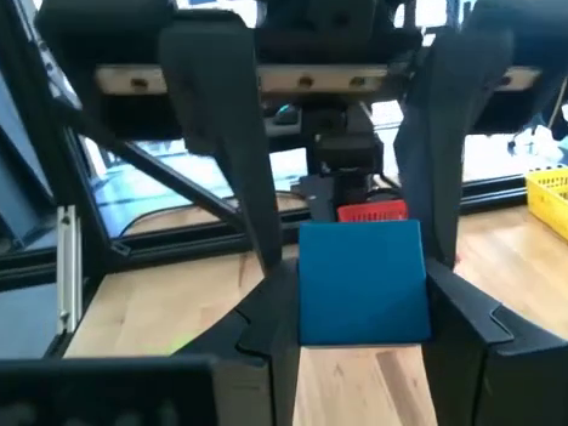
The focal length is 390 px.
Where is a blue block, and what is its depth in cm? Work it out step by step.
Location: (362, 266)
Opposite edges: (362, 223), (365, 343)
Size in the image = sqrt((365 - 362)^2 + (343 - 223)^2) = 120 px
Actual size ≈ 2.9 cm
Depth = focal length * actual size / size in the image = 390 * 2.9 / 120 = 9.4 cm
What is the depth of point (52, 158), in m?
0.461
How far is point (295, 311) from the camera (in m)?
0.087
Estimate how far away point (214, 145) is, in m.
0.145
